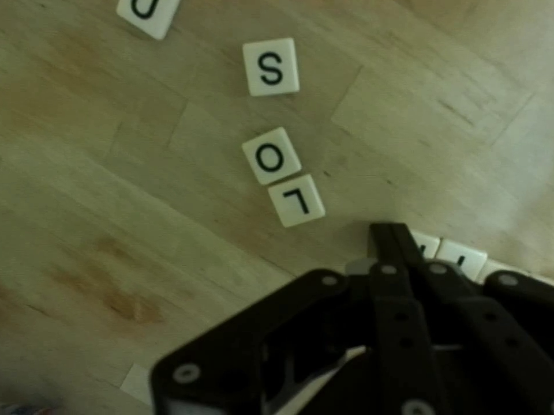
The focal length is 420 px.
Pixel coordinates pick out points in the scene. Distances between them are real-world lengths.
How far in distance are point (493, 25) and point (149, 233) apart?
0.161 metres

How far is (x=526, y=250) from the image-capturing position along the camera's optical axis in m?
0.162

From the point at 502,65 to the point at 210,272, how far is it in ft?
0.479

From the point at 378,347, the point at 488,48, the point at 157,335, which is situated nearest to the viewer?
the point at 378,347

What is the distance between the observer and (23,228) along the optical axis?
0.212 meters

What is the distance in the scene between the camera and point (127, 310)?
0.714ft

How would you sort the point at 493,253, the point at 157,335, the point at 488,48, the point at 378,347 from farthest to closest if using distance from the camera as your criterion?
the point at 157,335, the point at 493,253, the point at 488,48, the point at 378,347

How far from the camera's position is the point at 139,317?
21.7 cm

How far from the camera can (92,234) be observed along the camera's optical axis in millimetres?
205

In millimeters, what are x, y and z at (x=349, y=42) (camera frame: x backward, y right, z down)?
(-149, 26, -59)

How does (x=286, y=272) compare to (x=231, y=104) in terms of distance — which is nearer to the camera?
(x=231, y=104)

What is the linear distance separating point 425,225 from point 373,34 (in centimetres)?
7.6

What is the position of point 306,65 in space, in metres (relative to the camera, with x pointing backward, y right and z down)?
(-0.155, 0.011, -0.052)

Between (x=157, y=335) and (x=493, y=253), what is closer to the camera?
(x=493, y=253)

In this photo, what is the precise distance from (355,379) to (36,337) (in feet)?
0.700

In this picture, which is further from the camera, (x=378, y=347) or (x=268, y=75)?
(x=268, y=75)

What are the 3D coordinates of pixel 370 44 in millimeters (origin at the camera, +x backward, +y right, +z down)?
(-148, 33, -58)

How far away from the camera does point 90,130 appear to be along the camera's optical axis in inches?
7.27

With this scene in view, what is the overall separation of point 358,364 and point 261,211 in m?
0.100

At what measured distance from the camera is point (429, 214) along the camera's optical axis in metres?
0.165

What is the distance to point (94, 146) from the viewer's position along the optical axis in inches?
7.36

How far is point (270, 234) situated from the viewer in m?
0.184

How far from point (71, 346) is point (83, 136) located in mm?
118
